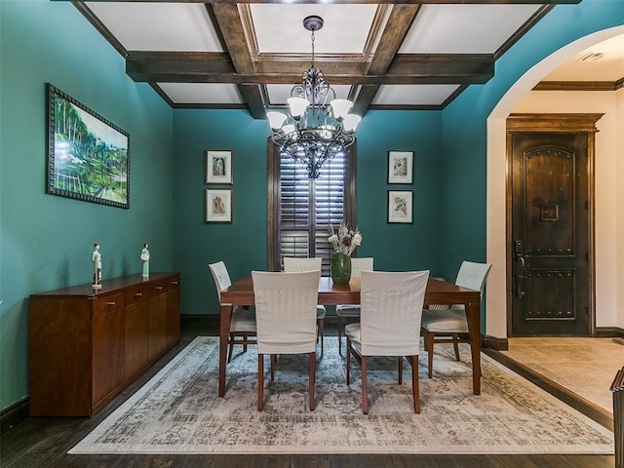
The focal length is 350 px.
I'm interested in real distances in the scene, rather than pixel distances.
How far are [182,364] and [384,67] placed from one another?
357cm

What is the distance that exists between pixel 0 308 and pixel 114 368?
2.74 feet

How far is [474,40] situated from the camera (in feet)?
11.1

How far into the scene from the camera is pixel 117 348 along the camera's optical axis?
2.60 metres

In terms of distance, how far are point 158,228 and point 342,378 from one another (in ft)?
10.00

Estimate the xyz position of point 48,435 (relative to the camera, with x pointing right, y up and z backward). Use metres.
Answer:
(-1.60, -1.22, -2.11)

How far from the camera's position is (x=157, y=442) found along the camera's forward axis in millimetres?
2045

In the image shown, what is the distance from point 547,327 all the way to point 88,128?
5.42 m

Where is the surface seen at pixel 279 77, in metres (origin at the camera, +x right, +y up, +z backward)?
(-0.36, 1.70, -3.79)

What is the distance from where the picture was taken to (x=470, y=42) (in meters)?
3.42

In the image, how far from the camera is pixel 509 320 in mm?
4309

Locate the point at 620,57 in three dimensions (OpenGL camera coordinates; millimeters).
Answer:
(3225, 1849, -3637)

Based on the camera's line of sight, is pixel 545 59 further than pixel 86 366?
Yes

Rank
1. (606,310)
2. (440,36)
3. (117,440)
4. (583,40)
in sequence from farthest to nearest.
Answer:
(606,310) > (440,36) > (583,40) > (117,440)

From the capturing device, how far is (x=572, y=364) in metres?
3.39

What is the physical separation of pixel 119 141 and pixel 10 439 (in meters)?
2.58

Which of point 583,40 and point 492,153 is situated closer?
point 583,40

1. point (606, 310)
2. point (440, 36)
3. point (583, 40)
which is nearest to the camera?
point (583, 40)

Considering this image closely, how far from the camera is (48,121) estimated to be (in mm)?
2477

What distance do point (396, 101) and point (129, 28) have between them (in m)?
3.32

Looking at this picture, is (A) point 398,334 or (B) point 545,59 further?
(B) point 545,59

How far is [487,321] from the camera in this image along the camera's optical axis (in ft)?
12.6

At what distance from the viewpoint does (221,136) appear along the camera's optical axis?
507cm
